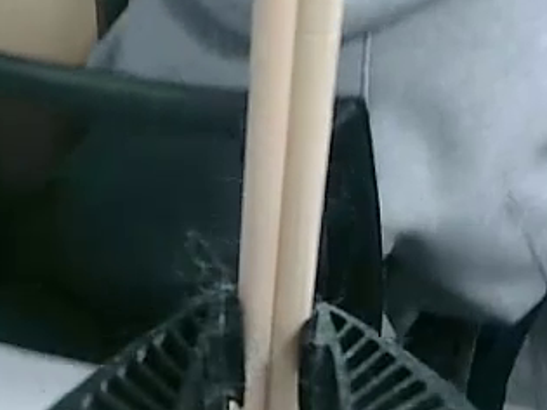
What's the distance from my viewpoint to point (223, 223)?
(A) 235 mm
(B) 366 mm
(C) 569 mm
(C) 569 mm
How far from the camera would you say point (467, 221) is?
(A) 878 mm
(B) 439 mm
(C) 1243 mm
(D) 621 mm
(D) 621 mm
How far off is point (546, 209) from whoever took this picture?
(A) 1702 mm
(B) 1040 mm
(C) 388 mm
(D) 636 mm
(D) 636 mm
What is the true 3D distance from point (223, 223) to point (467, 221)?
(A) 320 mm
(B) 199 mm
(B) 199 mm
